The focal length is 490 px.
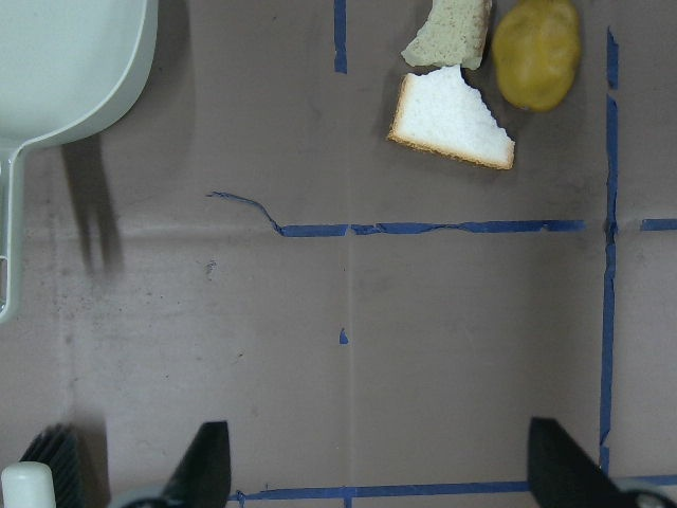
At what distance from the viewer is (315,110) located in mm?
424

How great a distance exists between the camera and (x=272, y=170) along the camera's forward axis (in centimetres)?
42.7

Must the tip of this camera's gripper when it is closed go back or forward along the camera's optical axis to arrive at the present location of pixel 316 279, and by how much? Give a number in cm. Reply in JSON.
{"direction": "forward", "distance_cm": 27.5}

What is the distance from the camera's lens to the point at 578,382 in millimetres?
448

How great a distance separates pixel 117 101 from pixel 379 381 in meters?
0.319

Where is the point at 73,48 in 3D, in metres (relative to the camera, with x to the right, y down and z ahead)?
(-0.226, -0.174, 0.414)

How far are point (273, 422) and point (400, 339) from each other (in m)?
0.137

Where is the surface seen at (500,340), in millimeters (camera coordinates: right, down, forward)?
(144, 78, 444)

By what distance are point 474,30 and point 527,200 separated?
151mm

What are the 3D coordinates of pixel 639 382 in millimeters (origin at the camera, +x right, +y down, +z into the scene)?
(274, 118, 449)

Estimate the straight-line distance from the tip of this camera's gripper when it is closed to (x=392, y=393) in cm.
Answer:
29.5

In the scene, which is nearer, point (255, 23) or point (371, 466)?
point (255, 23)

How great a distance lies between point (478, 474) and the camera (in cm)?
45.2

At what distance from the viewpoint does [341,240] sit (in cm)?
43.3

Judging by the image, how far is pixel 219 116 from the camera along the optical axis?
0.423m

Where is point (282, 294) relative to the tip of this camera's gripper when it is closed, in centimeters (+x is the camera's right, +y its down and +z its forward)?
(-6.3, -2.2, 27.6)

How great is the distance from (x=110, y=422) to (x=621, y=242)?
0.485m

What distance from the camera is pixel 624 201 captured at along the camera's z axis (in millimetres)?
436

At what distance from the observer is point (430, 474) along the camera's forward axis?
1.480 feet

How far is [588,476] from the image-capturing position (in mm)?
112

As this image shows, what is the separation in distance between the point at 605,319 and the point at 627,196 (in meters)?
0.112

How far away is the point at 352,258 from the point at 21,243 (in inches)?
10.07

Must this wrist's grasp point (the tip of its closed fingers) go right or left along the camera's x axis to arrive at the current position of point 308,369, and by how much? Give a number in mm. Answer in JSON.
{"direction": "left", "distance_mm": 41}

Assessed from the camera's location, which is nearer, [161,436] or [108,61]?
[108,61]
